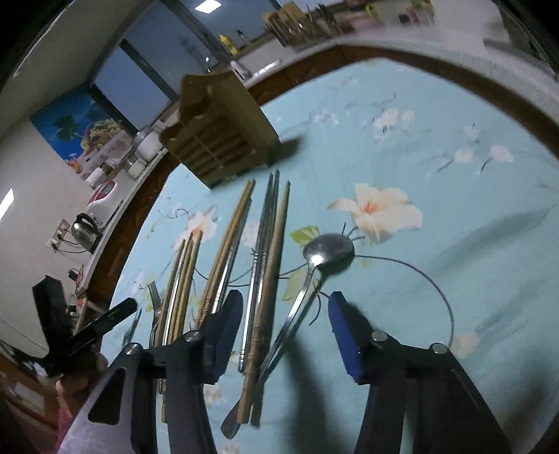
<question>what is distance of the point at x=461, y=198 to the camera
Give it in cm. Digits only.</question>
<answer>11.2</answer>
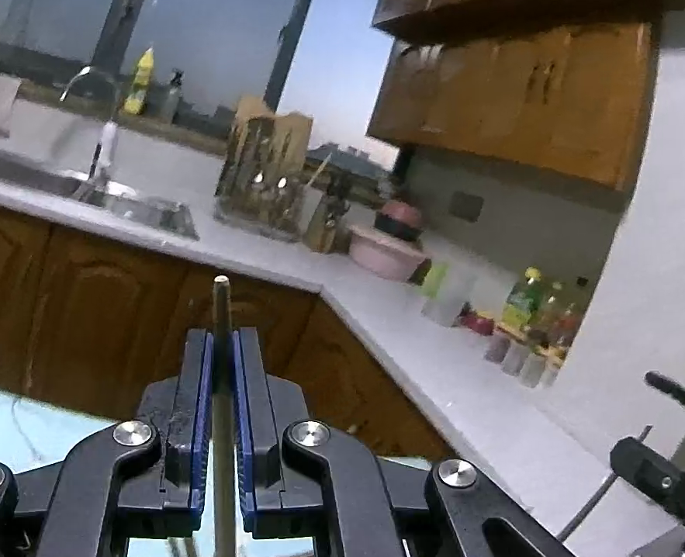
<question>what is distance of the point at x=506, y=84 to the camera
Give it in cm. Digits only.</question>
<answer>116.6</answer>
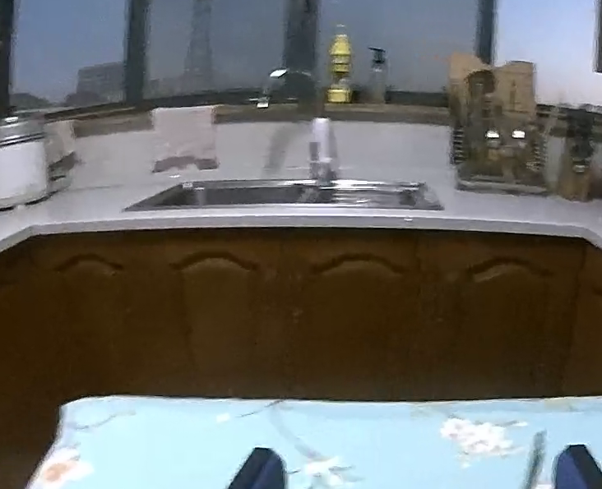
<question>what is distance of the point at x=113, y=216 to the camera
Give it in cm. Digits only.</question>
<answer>123.5</answer>
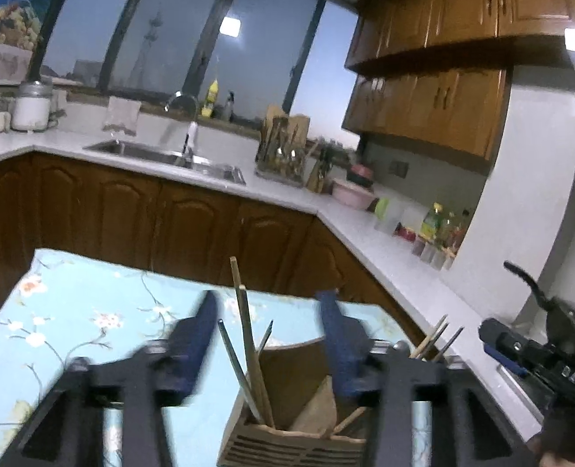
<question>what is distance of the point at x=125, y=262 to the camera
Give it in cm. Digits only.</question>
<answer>113.8</answer>
